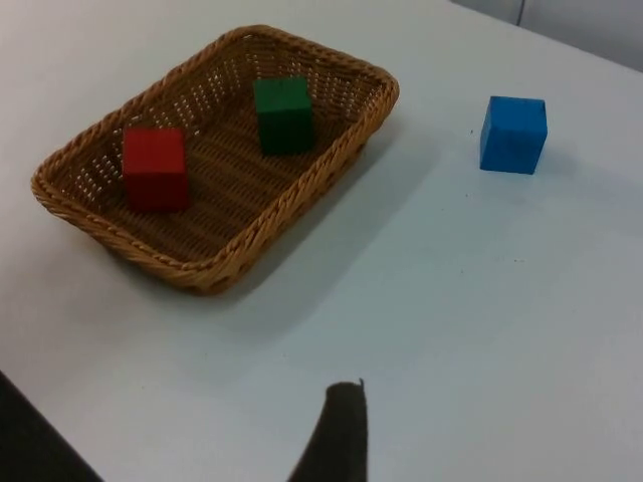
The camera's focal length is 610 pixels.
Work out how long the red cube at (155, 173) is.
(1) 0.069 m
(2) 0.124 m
(1) 0.069 m
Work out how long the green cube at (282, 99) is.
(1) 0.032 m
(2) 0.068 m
(2) 0.068 m
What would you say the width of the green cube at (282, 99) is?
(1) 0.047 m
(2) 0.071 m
(1) 0.047 m
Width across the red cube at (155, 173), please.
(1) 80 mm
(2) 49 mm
(2) 49 mm
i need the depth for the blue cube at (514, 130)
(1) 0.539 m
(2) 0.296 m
(1) 0.539 m
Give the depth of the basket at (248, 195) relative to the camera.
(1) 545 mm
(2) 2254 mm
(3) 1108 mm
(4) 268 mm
(1) 545 mm
